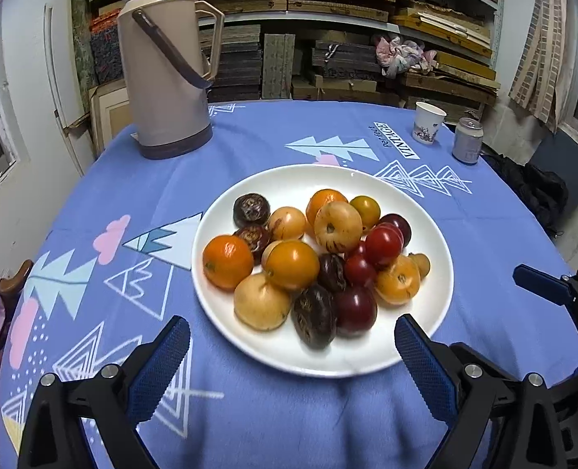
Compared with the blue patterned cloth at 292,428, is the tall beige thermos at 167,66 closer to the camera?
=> No
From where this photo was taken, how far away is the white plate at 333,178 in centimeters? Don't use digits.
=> Thirty-two centimetres
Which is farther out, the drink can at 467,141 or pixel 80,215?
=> The drink can at 467,141
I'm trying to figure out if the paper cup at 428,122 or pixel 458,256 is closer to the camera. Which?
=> Pixel 458,256
